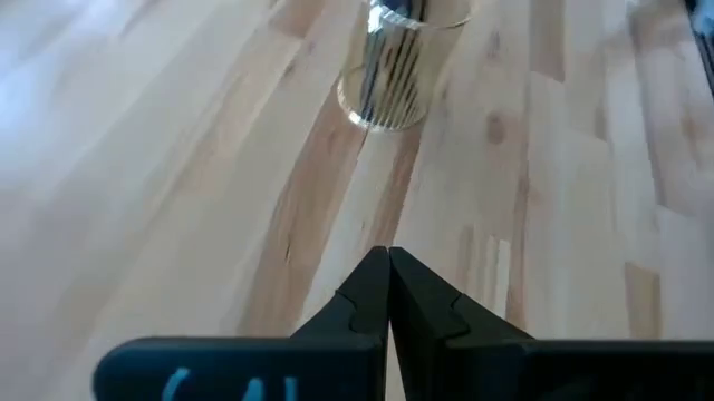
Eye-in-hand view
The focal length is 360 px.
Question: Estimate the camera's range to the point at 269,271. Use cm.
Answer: About 23.3cm.

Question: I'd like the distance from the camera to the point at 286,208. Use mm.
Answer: The point at 286,208 sits about 256mm away.

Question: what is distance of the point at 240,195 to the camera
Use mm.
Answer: I'd estimate 254mm.

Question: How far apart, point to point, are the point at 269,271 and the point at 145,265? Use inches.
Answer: Somewhere around 2.9in.

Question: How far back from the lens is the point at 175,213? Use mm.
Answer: 240mm.

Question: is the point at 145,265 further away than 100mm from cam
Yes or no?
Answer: Yes

